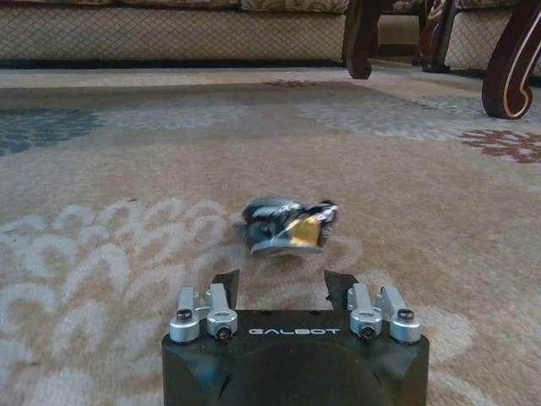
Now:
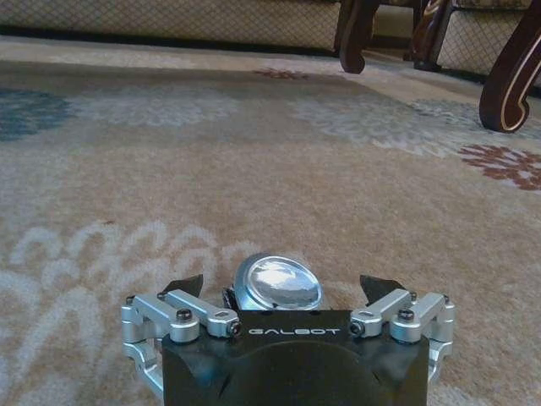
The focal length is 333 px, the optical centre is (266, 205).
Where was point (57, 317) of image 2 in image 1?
[92, 264]
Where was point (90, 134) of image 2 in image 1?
[114, 138]
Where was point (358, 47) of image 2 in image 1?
[364, 56]
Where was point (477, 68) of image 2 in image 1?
[484, 65]
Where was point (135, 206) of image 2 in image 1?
[155, 188]
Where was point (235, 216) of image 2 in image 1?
[243, 192]
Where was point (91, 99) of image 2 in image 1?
[115, 112]
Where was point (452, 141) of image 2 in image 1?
[454, 128]
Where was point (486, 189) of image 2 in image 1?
[483, 164]
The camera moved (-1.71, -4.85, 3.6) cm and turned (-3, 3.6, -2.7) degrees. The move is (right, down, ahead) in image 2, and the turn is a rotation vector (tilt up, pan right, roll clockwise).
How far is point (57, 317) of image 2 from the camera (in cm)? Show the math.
Same point in image 1: (92, 264)
Lens distortion: small
With the camera's turn undone = (92, 264) rotated by (3, -3.6, 2.7) degrees = (64, 239)
Disparity in y = 239 - 317 = -78 px
Pixels from centre = 239 - 205 = 34 px
Depth = (focal length × move down - pixels from centre × move ahead) / disparity = (333 × (-4.85) - 34 × 3.6) / (-78) = (-1615.05 - 122.4) / (-78) = -1737.45 / (-78) = 22.3 cm
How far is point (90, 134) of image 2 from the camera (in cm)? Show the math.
Same point in image 1: (114, 138)
Lens distortion: small
With the camera's turn undone = (114, 138) rotated by (3, -3.6, 2.7) degrees = (90, 109)
Disparity in y = 109 - 134 = -25 px
Pixels from centre = 109 - 205 = -96 px
Depth = (focal length × move down - pixels from centre × move ahead) / disparity = (333 × (-4.85) - (-96) × 3.6) / (-25) = (-1615.05 - (-345.6)) / (-25) = -1269.45 / (-25) = 50.8 cm
